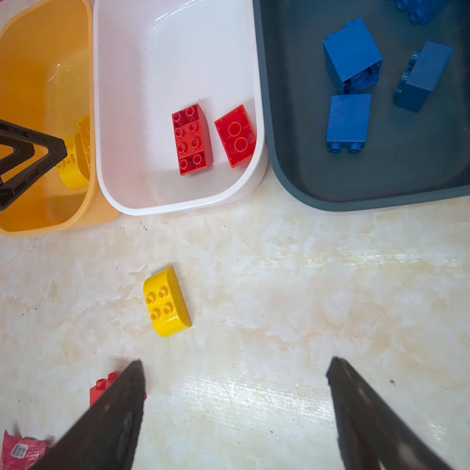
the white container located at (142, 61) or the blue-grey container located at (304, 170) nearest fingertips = the blue-grey container
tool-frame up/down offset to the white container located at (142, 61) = up by 109mm
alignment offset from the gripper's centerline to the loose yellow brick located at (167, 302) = left by 68mm, down by 98mm
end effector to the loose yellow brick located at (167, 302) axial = 144mm
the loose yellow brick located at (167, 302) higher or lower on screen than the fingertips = higher
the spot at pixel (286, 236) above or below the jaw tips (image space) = above
